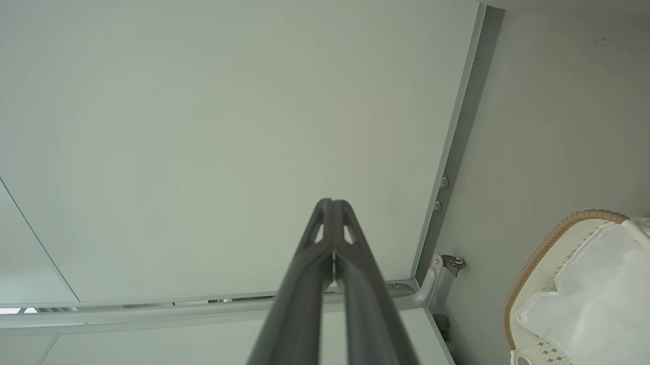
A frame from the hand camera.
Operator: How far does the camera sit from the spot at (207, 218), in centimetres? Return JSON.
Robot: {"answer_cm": 79.6}
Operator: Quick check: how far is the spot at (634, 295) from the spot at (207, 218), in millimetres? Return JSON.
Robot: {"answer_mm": 869}
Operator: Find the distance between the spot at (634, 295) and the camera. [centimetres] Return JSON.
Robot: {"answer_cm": 34.2}
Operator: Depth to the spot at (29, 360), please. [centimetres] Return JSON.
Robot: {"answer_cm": 68.4}
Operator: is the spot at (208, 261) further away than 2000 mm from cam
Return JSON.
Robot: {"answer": false}
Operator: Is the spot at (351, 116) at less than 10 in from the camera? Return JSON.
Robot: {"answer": false}
